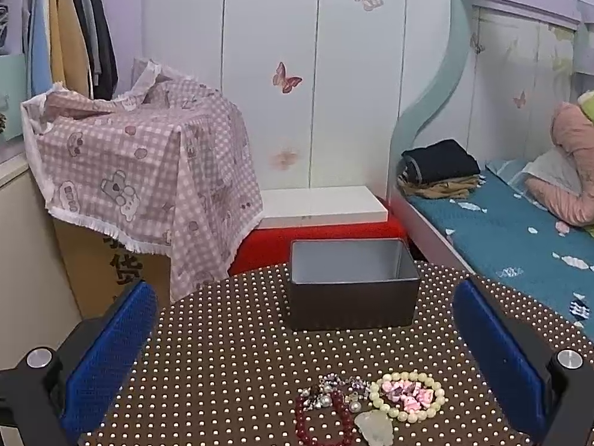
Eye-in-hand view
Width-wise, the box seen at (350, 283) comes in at fourteen centimetres.
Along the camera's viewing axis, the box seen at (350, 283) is thirty-eight centimetres out.
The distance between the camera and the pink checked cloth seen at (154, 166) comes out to eighty-three centimetres.
